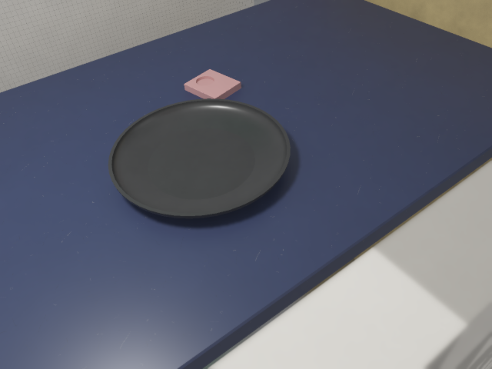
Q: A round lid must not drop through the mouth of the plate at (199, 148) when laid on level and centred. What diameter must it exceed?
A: 22.7 centimeters
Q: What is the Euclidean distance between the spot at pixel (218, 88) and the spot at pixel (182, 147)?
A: 14.3 centimeters
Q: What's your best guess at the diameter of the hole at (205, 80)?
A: 3.0 centimeters
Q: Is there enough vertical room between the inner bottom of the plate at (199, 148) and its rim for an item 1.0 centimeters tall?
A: Yes
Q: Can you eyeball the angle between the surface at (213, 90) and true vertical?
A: 90 degrees
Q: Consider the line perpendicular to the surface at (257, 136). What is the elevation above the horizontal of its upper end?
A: 75 degrees
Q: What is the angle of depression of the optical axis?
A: 44 degrees
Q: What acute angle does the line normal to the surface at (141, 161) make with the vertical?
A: 13 degrees
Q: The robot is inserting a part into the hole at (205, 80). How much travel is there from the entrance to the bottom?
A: 0.5 centimeters
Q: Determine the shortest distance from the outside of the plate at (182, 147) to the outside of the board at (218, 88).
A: 2.2 centimeters
